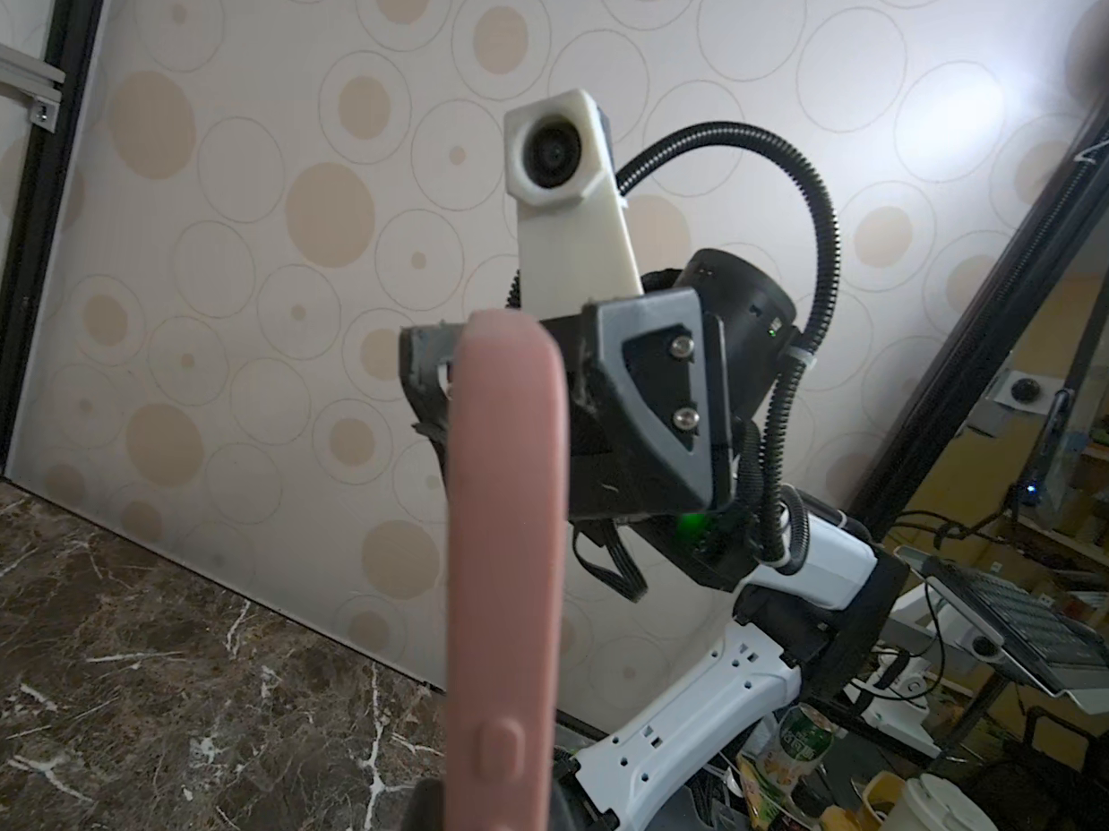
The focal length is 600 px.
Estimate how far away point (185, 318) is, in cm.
73.9
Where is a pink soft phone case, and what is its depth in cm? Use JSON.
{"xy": [510, 381], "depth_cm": 6.0}
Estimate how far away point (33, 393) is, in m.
0.784
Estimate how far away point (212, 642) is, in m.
0.651
